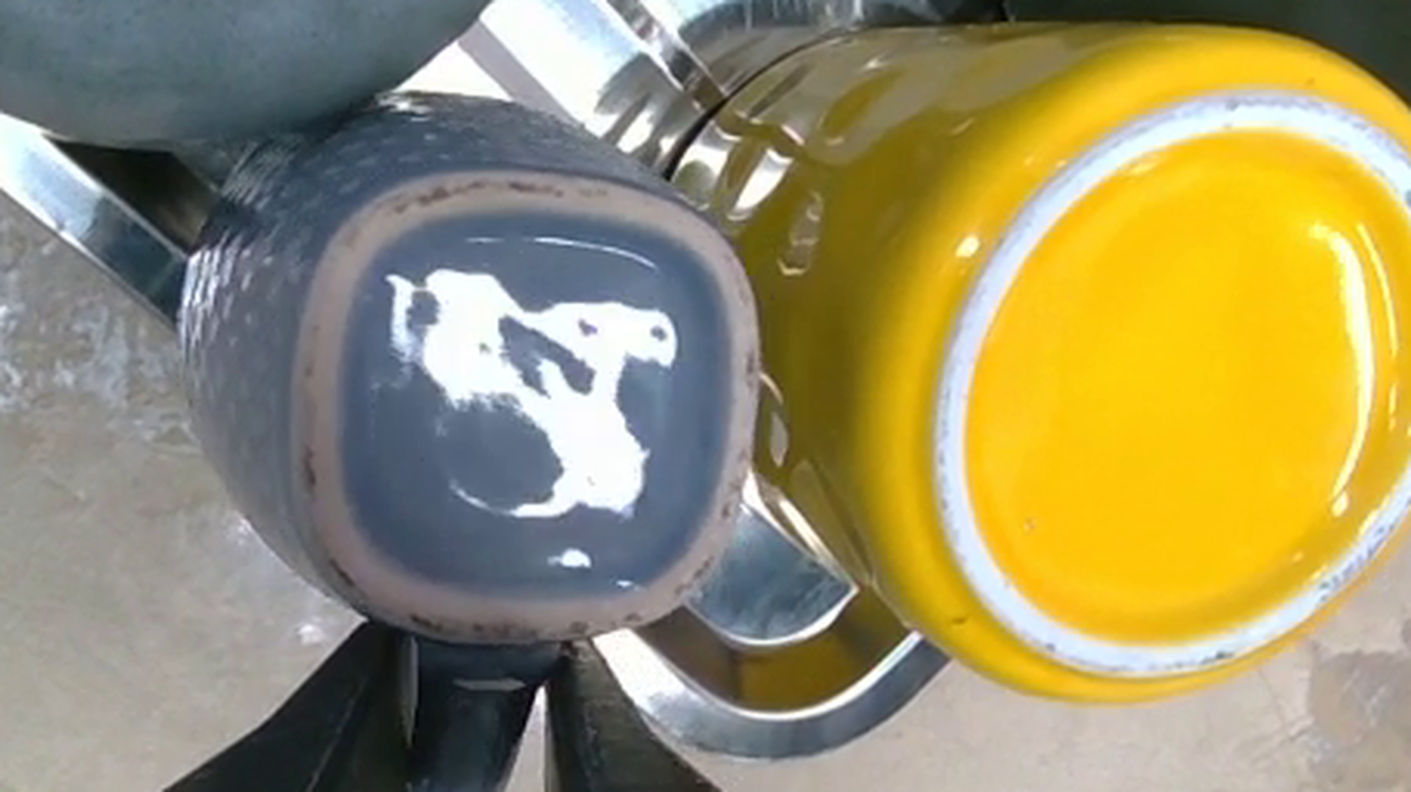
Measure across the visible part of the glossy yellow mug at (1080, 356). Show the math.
True span: about 7.9 cm
Edges: (1067, 30), (1094, 701)
Span in pixels = sqrt((1094 - 1067)^2 + (701 - 30)^2) = 672 px
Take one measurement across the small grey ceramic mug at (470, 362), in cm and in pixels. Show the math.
True span: about 5.4 cm
Edges: (470, 100), (470, 641)
Span in pixels = 641 - 100 = 541 px
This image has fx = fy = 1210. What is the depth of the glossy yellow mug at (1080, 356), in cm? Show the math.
Distance = focal length * true span / span in pixels = 1210 * 7.9 / 672 = 14.2 cm
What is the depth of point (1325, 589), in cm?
14.8
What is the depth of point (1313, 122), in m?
0.129
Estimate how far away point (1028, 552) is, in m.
0.138
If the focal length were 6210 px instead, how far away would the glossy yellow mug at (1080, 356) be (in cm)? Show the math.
Distance = focal length * true span / span in pixels = 6210 * 7.9 / 672 = 73.0 cm
